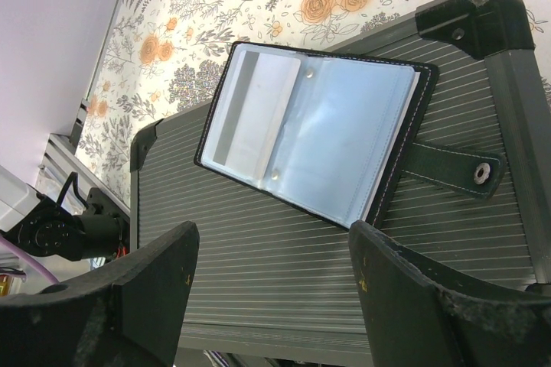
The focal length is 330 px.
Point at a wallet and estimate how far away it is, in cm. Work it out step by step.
Pixel: (315, 116)
Edges: (282, 200), (338, 54)
Span in the image = sqrt((338 - 282)^2 + (200 - 54)^2) = 156 px
Physical span ≈ 9.9 cm
Depth = focal length * physical span / span in the image = 330 * 9.9 / 156 = 20.9 cm
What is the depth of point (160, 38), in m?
0.479
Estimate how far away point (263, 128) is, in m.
0.229
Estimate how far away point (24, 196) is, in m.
0.378
